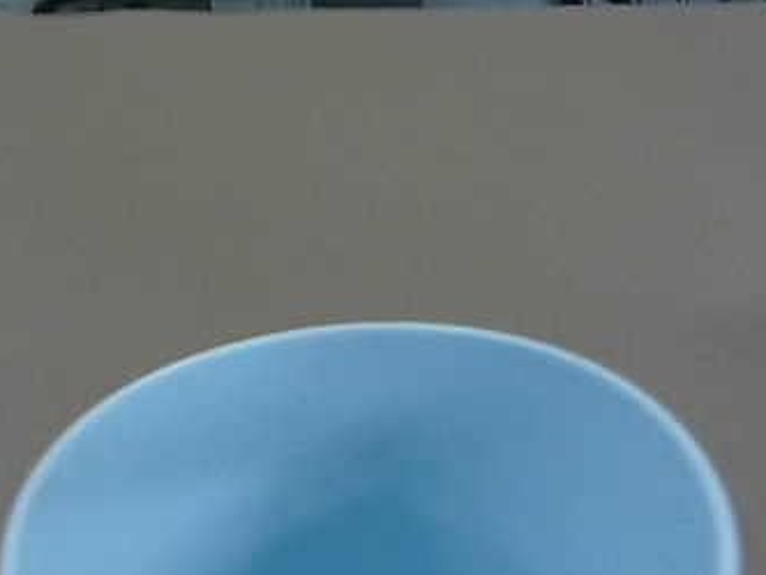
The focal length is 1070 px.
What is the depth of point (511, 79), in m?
0.491
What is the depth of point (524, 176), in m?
0.436
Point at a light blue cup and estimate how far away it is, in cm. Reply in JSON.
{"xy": [372, 509], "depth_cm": 17.5}
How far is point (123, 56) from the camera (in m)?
0.509
